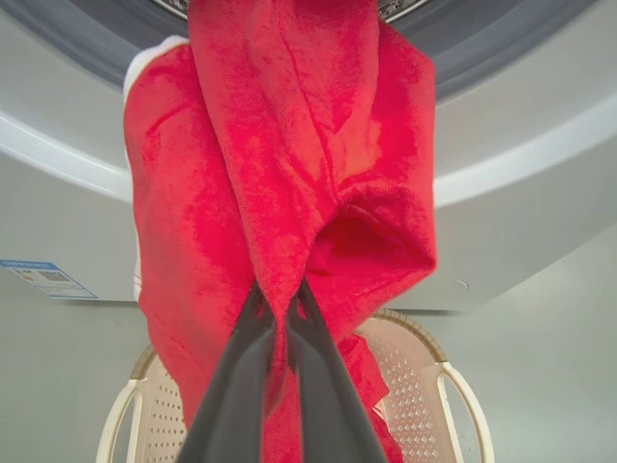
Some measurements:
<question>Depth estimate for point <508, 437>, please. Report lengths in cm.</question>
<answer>Approximately 38.2 cm.</answer>
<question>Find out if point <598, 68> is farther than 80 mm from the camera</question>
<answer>Yes</answer>
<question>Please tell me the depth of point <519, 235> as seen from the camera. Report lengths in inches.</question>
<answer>Estimated at 10.5 in.</answer>
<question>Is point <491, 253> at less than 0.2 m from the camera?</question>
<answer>No</answer>
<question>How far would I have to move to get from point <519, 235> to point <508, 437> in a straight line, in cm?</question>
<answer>Best guess: 27.5 cm.</answer>
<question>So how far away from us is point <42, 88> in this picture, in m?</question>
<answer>0.146 m.</answer>
